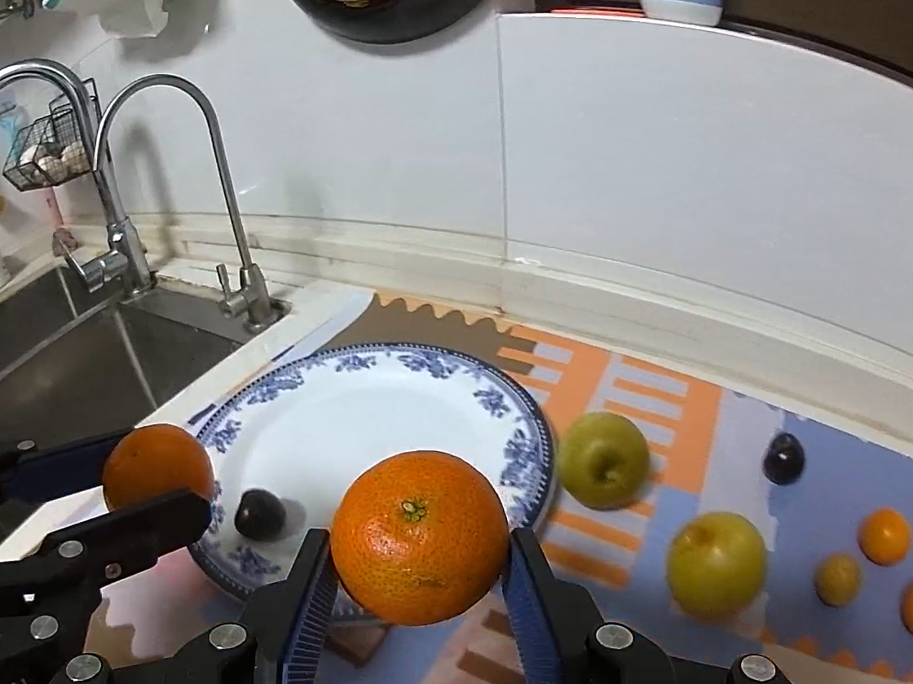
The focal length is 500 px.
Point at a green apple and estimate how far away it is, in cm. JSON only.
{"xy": [604, 458], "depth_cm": 23.1}
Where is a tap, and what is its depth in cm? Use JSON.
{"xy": [250, 303], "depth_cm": 45.4}
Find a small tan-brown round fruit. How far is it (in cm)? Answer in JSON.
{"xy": [830, 572], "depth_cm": 17.5}
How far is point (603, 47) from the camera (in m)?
0.253
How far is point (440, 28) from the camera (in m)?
0.293
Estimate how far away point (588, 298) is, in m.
0.364
